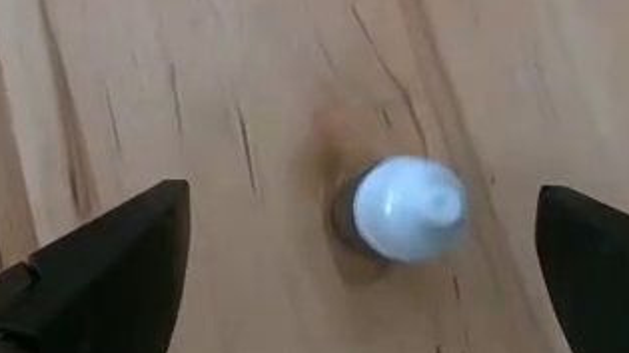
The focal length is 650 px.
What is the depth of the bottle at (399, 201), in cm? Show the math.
Physical size ≈ 1.7 cm
Opposite edges: (399, 156), (399, 262)
Size in pixels = 262 - 156 = 106 px
Depth = focal length * physical size / size in pixels = 650 * 1.7 / 106 = 10.4 cm
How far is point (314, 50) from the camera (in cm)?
14.6
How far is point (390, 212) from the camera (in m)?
0.101
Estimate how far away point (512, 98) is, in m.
0.150
